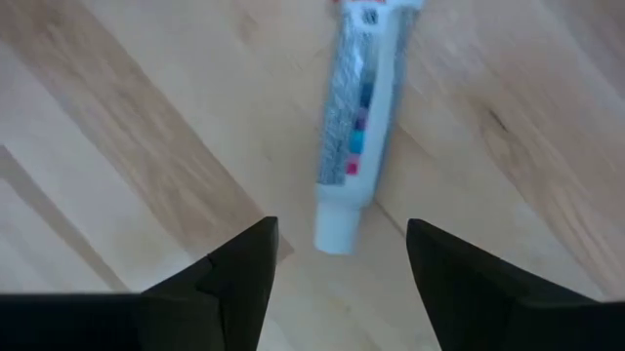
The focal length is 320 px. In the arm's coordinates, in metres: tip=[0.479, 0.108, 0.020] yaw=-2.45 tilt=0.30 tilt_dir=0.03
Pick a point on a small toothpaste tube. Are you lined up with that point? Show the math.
Small toothpaste tube: at (354, 132)
Going straight down, the gripper lands at: (346, 222)
Error right in the image ~ 0.002 m
Error up in the image ~ 0.034 m
Image right, in the arm's axes = (cos(yaw), sin(yaw)) = (cos(-2.45), sin(-2.45)) = (-0.770, -0.638)
Image up, in the arm's axes = (-sin(yaw), cos(yaw)) = (0.638, -0.770)
Move = error right * image right + error up * image up = 0.002 * (-0.770, -0.638) + 0.034 * (0.638, -0.770) = (0.020, -0.027) m
Goal = tip + move = (0.479, 0.108) + (0.020, -0.027) = (0.499, 0.081) m
Distance to move = sqrt(0.020**2 + (-0.027)**2) = 0.034 m
Lined up (within 0.02 m)? 0.034 >= 0.02, so no
